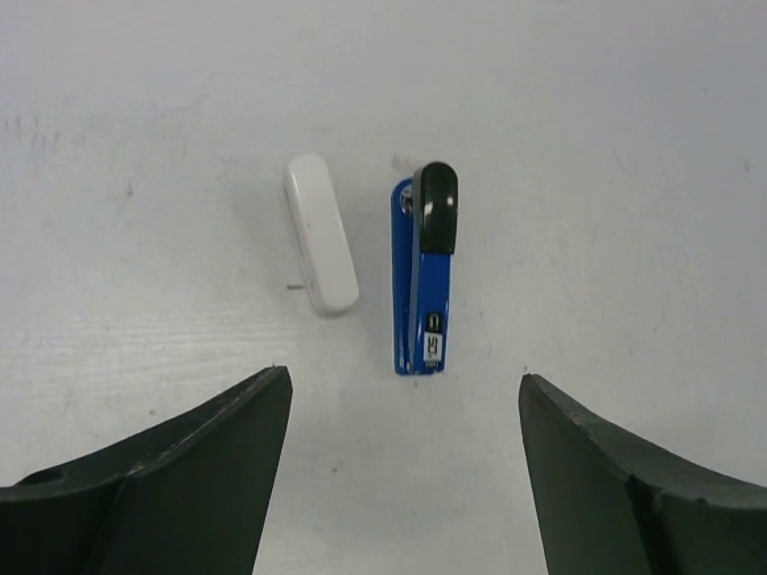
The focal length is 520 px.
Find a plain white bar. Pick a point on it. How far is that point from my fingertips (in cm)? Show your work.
Where the fingertips would meet: pixel (402, 383), depth ≈ 14.9 cm
Plain white bar: pixel (320, 251), depth ≈ 33.4 cm
Ahead = object depth - fingertip depth = 33.4 - 14.9 = 18.5 cm
Right of the fingertips ≈ -5.9 cm
Down from the fingertips ≈ -6.3 cm
Distance = sqrt(ahead^2 + right^2 + down^2) = sqrt(18.5^2 + (-5.9)^2 + (-6.3)^2) = 20.4 cm
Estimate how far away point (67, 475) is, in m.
0.074
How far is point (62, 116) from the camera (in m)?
0.333
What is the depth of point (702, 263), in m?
0.500
